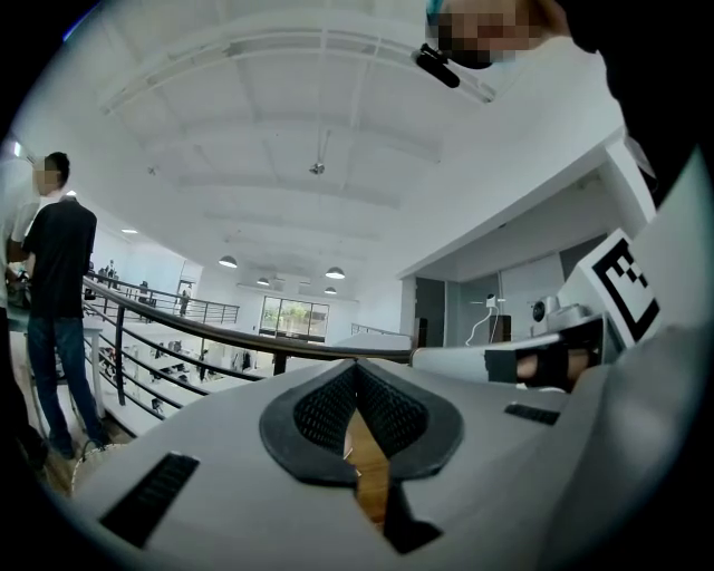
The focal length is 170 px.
Please estimate how far point (257,211) lies from point (450,202). Report lengths in m. Roughly is fine. Answer in JSON.

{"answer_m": 4.4}

Compute the depth of point (450,202) in camera coordinates. Report lengths in m. Roughly is fine. Answer in JSON.

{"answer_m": 1.9}

Which is nearer to the camera, would you say: point (329,319) or point (402,326)? Answer in JSON.

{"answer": "point (402,326)"}

Say the depth of point (257,211). Report lengths in m. Roughly is fine. Answer in JSON.

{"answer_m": 3.9}

Estimate how far from the lens point (356,204) is. Report lengths in m. Roughly is fine. Answer in JSON.

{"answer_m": 3.5}

